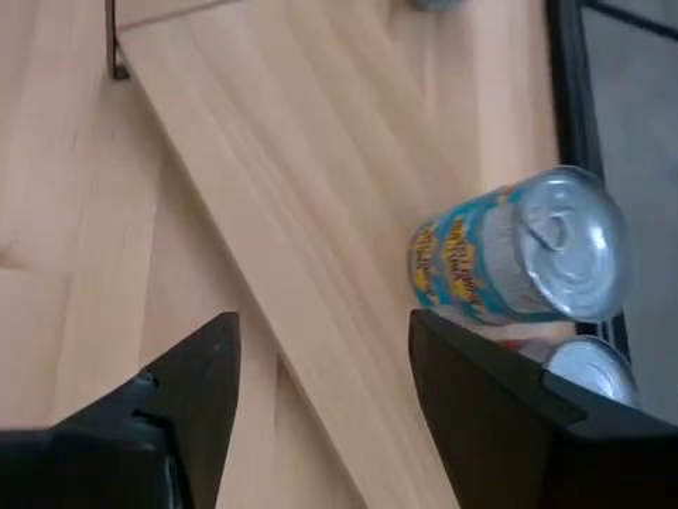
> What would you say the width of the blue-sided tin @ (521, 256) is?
Approximately 0.076 m
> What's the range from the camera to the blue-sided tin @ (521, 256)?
Approximately 0.238 m
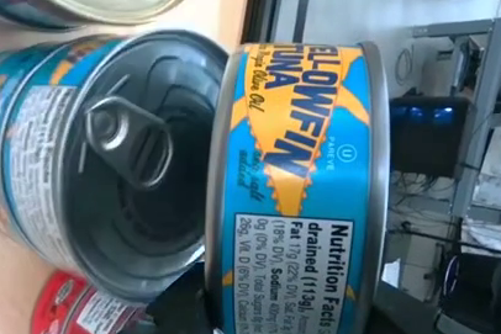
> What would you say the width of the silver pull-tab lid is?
Approximately 0.019 m
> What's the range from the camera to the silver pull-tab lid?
Approximately 0.111 m
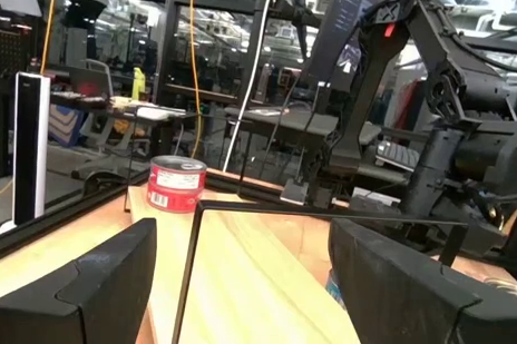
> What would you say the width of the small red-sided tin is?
Approximately 0.081 m
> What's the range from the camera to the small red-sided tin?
Approximately 0.519 m
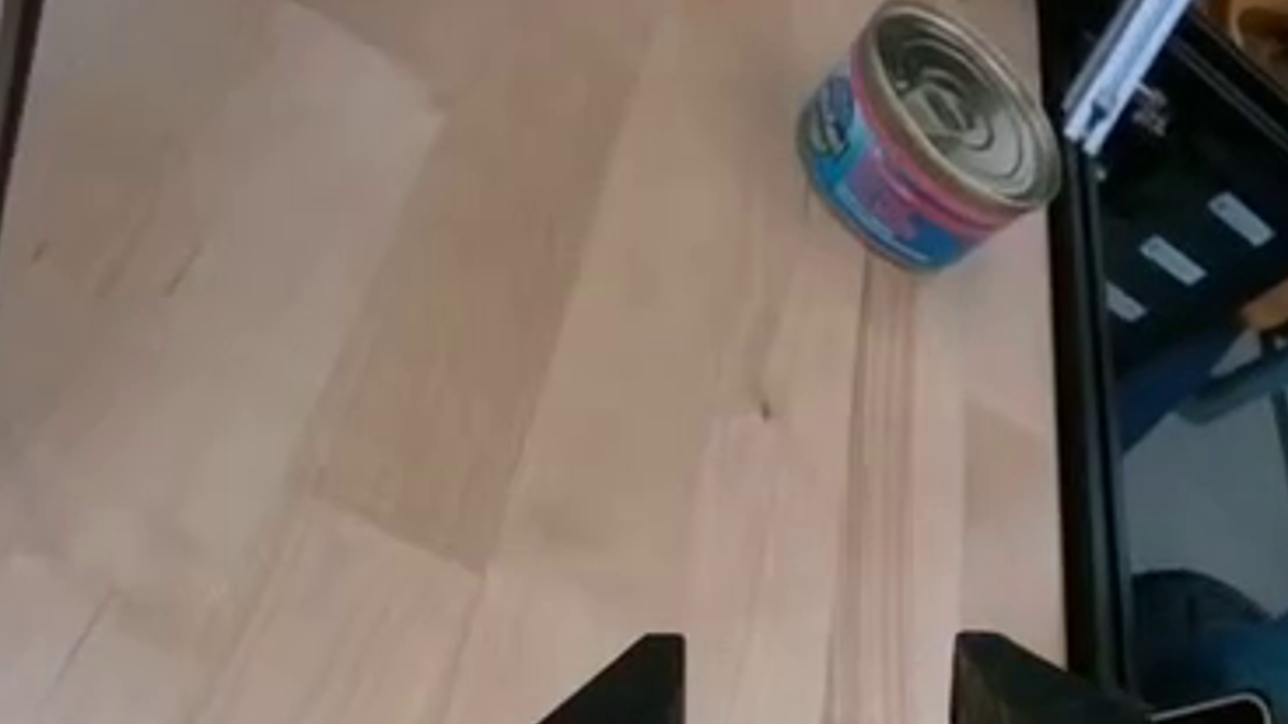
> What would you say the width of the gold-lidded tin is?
Approximately 0.073 m
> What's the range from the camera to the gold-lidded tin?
Approximately 0.350 m
